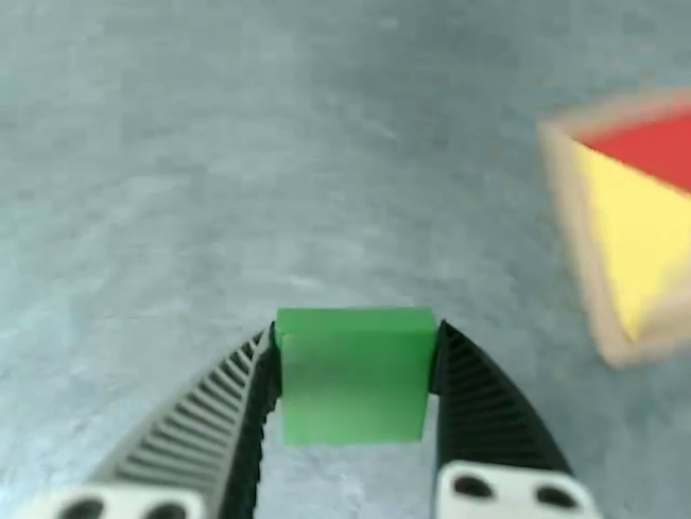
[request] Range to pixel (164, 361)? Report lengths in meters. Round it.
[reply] That's 0.24 m.
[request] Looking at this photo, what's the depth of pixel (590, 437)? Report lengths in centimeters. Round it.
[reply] About 25 cm from the camera.
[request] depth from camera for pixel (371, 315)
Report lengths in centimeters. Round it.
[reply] Pixel (371, 315) sits about 12 cm away.
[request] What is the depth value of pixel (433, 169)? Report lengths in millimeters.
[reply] 216 mm, roughly.
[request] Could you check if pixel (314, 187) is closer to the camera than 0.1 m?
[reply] nope
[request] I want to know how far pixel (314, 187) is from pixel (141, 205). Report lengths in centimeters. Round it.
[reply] I'd say 8 cm.
